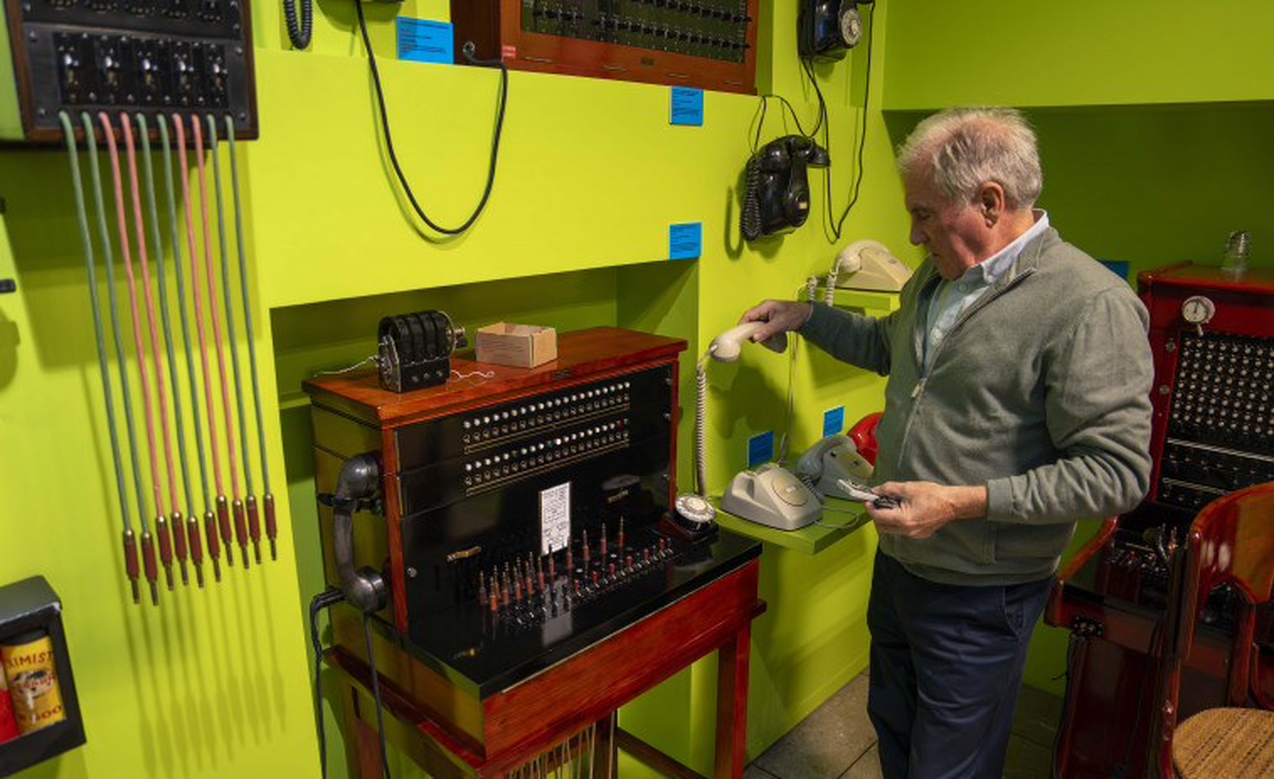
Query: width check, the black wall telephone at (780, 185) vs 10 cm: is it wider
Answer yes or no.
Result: yes
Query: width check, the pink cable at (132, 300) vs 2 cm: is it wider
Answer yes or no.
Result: no
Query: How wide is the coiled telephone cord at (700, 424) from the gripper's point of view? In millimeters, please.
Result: about 12 mm
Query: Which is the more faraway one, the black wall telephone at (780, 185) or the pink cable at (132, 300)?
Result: the black wall telephone
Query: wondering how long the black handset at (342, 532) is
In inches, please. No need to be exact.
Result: about 9 in
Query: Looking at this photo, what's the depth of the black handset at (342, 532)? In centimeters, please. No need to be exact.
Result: about 159 cm
